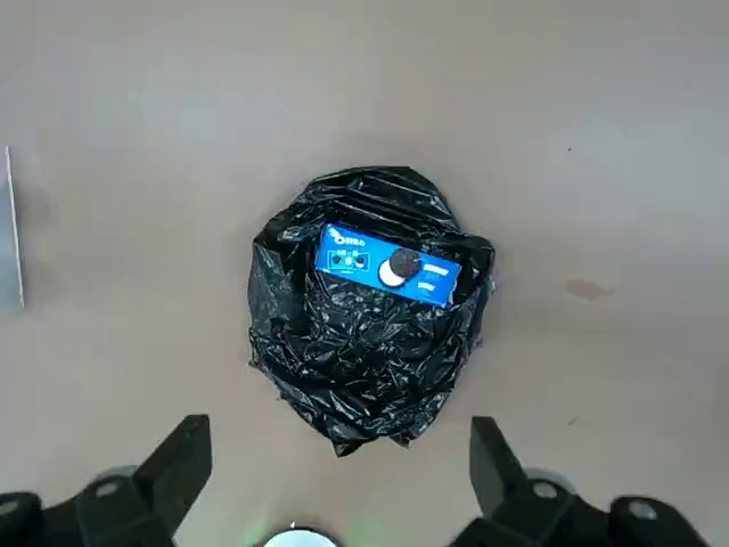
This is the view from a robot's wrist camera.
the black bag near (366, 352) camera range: 64.3 cm
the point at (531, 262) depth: 61.5 cm
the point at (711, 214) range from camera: 59.4 cm
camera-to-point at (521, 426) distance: 67.3 cm
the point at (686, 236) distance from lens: 60.1 cm
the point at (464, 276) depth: 57.7 cm
